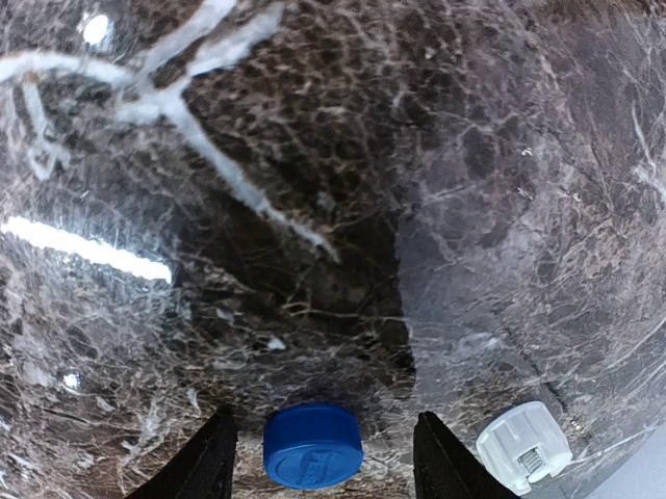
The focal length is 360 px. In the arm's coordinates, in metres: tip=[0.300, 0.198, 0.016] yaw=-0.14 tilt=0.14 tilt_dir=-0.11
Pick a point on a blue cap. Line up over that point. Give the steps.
Blue cap: pixel (313, 451)
Spot straight below the gripper: (324, 430)
Gap right in the image ≈ -0.004 m
Gap up in the image ≈ 0.001 m
Image right, in the arm's axes = (cos(yaw), sin(yaw)) = (cos(-0.14), sin(-0.14)) = (0.990, -0.140)
Image up, in the arm's axes = (-sin(yaw), cos(yaw)) = (0.140, 0.990)
Move = gap right × image right + gap up × image up = -0.004 × (0.990, -0.140) + 0.001 × (0.140, 0.990) = (-0.004, 0.002) m
New position = tip + move = (0.300, 0.198) + (-0.004, 0.002) = (0.296, 0.200) m
Length of the move = √((-0.004)² + 0.002²) = 0.004 m
Lined up already (within 0.02 m)? 0.004 < 0.02, so yes
